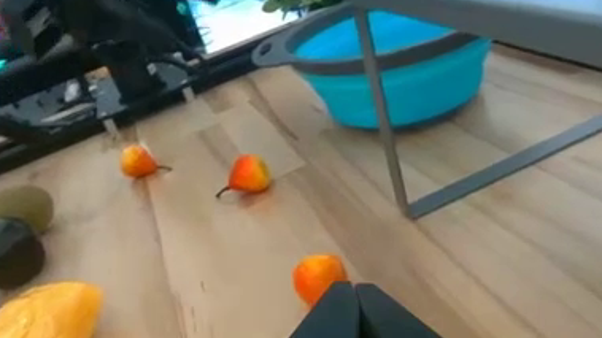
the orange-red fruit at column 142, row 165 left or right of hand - left
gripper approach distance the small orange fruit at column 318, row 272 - 16 cm
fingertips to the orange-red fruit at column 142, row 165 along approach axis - 39 cm
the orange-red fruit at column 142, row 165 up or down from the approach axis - down
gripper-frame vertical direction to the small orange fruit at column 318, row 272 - down
